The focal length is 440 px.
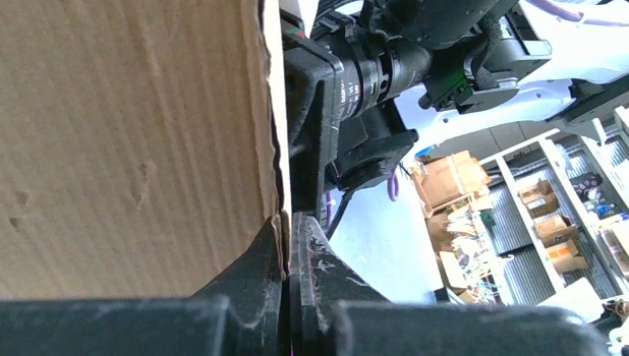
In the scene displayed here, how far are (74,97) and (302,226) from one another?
0.233 ft

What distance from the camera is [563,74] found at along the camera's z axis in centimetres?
37.3

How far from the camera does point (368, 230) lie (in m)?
0.667

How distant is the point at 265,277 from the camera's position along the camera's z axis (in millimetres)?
89

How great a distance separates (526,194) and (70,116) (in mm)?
3917

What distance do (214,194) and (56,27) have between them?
0.198 feet

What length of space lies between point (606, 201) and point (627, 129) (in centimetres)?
60.0

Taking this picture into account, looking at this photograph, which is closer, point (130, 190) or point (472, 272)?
point (130, 190)

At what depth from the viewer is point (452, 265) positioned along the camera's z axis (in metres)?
2.739

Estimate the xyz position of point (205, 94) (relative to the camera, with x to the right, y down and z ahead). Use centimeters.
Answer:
(-2.8, -2.2, 11.2)

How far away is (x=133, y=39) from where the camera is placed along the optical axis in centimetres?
10.3

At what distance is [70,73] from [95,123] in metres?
0.015

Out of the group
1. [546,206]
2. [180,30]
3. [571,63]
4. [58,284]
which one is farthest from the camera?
[546,206]

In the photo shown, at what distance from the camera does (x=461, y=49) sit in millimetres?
272

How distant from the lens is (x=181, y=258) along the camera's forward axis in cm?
15.0

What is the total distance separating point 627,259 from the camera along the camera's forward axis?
3002 millimetres

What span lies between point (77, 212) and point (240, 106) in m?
0.073

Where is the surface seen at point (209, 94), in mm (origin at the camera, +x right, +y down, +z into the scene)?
(-27, -22, 112)

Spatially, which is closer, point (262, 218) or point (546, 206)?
point (262, 218)

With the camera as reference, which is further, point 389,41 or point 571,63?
point 571,63

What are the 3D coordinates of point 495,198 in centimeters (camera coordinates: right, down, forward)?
(151.3, 17.5, 371.8)

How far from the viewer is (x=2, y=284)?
168 mm

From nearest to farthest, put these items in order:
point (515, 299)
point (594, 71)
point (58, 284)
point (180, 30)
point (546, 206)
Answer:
point (180, 30), point (58, 284), point (594, 71), point (515, 299), point (546, 206)
